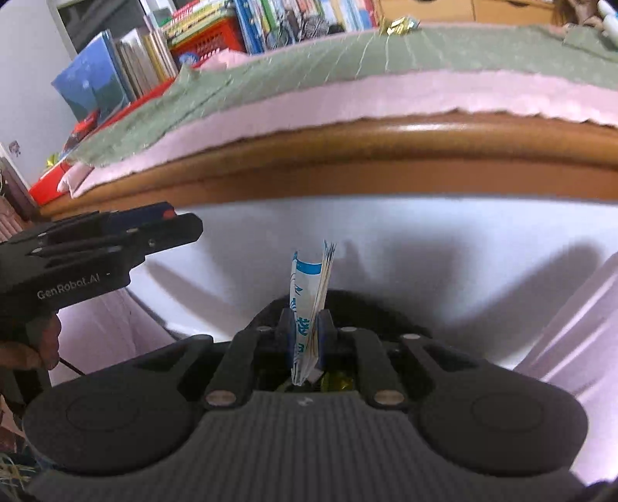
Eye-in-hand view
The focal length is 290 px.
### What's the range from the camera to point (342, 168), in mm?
209 millimetres

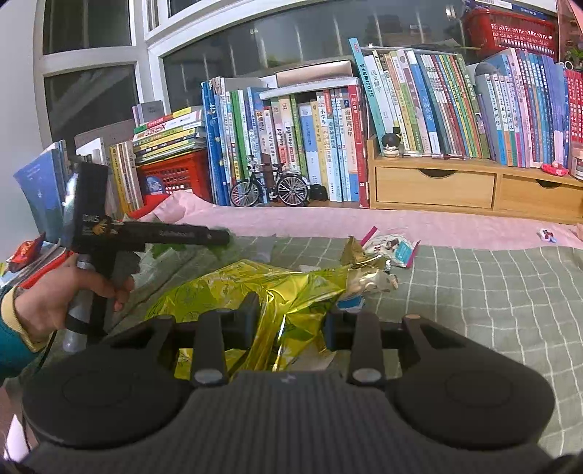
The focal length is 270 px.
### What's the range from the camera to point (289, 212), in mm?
523 millimetres

